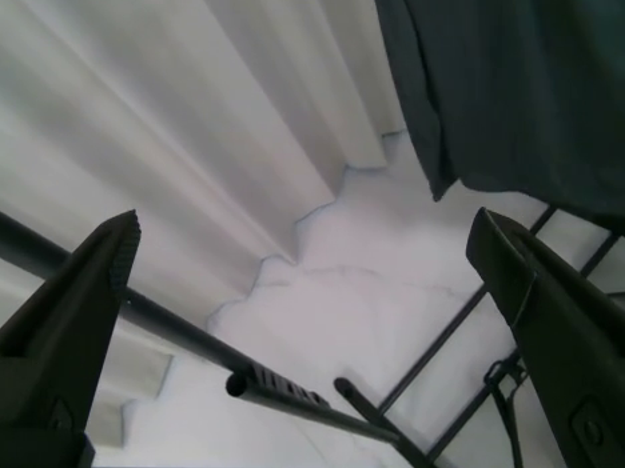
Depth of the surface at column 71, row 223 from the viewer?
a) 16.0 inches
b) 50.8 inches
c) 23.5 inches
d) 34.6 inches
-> d
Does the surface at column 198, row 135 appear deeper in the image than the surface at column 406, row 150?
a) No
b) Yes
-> a
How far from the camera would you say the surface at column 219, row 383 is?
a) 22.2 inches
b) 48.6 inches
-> b
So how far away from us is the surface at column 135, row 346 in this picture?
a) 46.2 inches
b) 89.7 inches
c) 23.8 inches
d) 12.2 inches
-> a
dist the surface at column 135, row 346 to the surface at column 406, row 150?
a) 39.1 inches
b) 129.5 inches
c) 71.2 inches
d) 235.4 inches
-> a
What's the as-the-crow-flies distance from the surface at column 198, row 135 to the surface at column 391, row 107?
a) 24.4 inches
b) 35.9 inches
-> a
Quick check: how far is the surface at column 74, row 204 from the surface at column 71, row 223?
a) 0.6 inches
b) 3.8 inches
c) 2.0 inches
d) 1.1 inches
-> c
